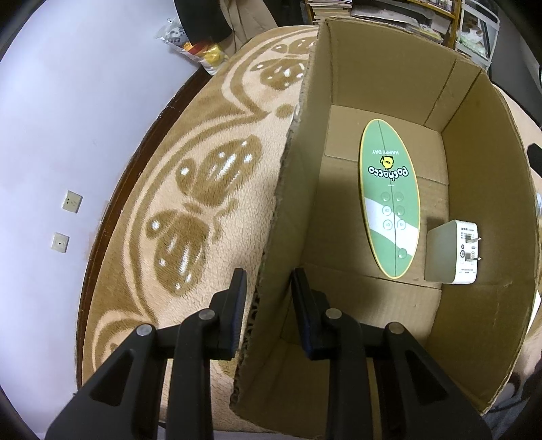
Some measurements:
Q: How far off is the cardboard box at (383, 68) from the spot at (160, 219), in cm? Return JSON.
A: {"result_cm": 29.2}
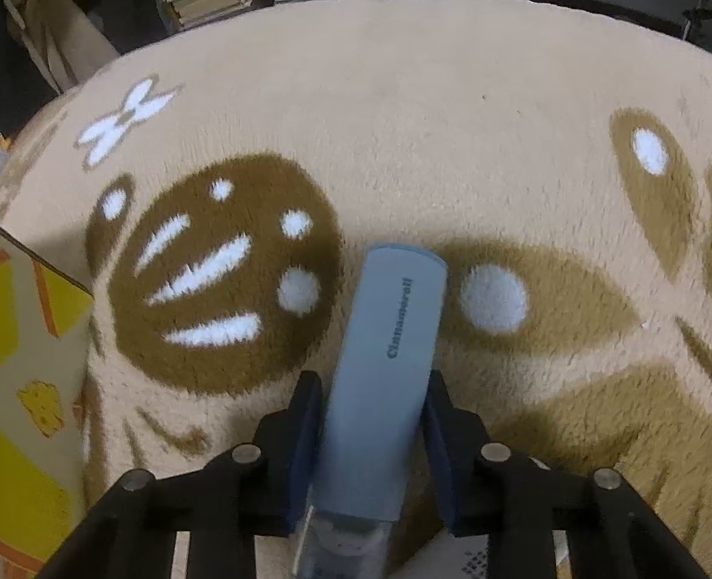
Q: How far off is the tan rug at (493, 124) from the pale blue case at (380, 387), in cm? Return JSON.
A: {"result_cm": 14.0}
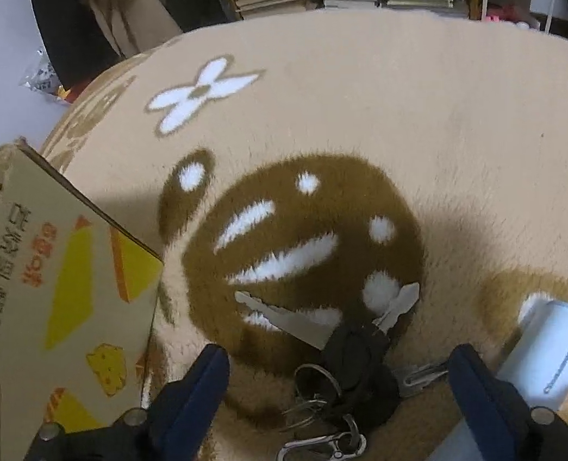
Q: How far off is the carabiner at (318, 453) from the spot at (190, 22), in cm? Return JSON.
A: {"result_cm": 111.7}
